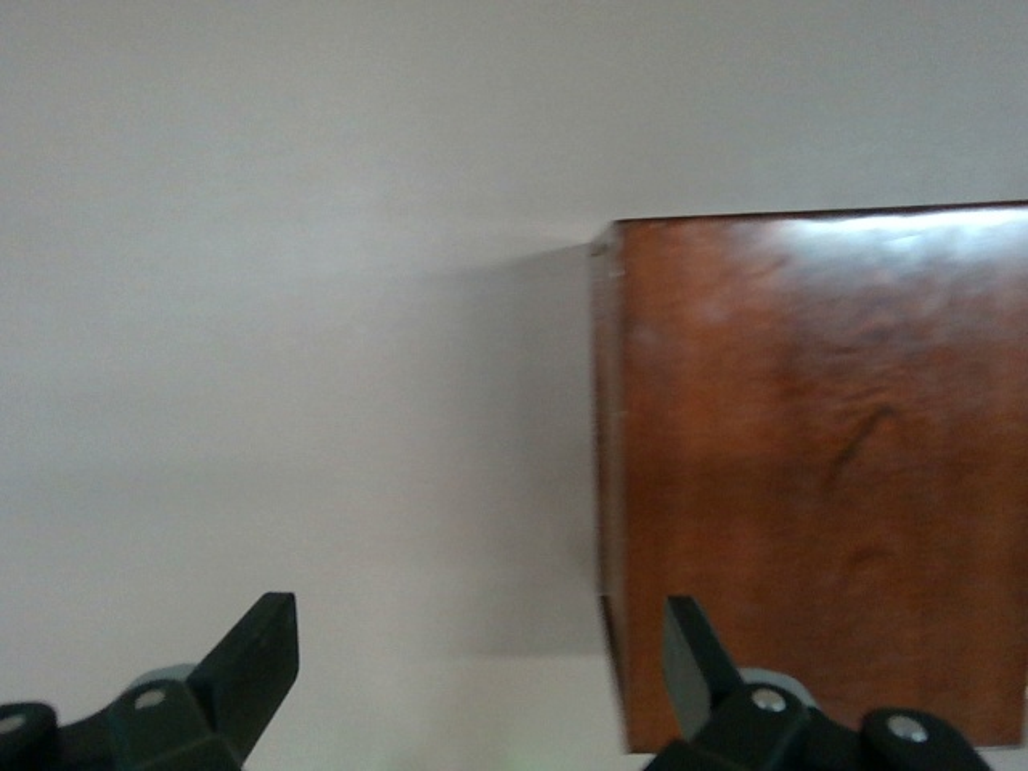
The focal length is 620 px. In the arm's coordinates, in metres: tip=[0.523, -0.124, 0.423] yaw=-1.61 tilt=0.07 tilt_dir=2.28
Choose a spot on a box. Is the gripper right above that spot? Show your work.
Box: pixel (821, 466)
Spot straight below the gripper: (531, 397)
Error right in the picture ≈ 0.182 m
Error up in the picture ≈ -0.016 m
Picture right, in the arm's axes = (cos(yaw), sin(yaw)) = (cos(-1.61), sin(-1.61)) = (-0.039, -0.999)
Picture up, in the arm's axes = (-sin(yaw), cos(yaw)) = (0.999, -0.039)
Move = error right * picture right + error up * picture up = 0.182 * (-0.039, -0.999) + (-0.016) * (0.999, -0.039) = (-0.023, -0.181) m
New position = tip + move = (0.523, -0.124) + (-0.023, -0.181) = (0.500, -0.305) m
Length of the move = sqrt((-0.023)^2 + (-0.181)^2) = 0.182 m
Lined up (within 0.02 m)? 0.182 >= 0.02, so no
